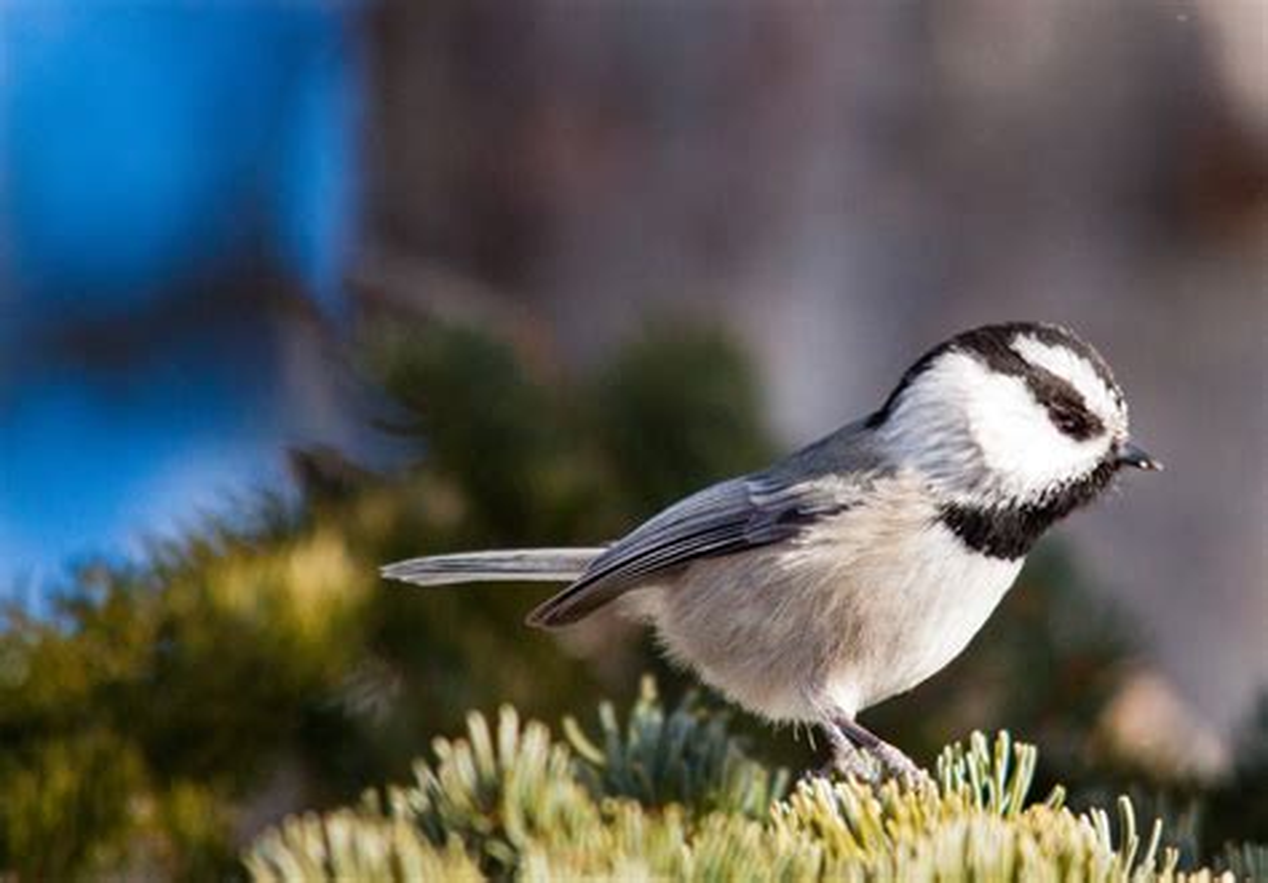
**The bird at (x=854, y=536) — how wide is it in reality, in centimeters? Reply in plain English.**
The bird at (x=854, y=536): about 5.4 cm.

